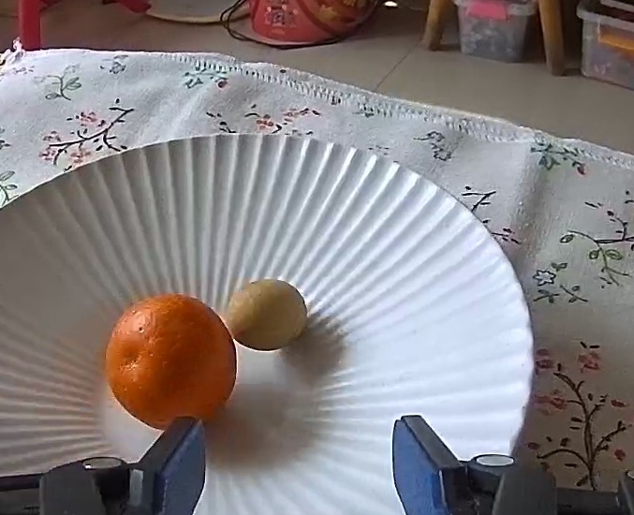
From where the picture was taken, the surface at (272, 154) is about 0.280 metres away.
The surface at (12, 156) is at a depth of 0.353 metres.
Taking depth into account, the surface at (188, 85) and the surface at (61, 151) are 0.080 metres apart.
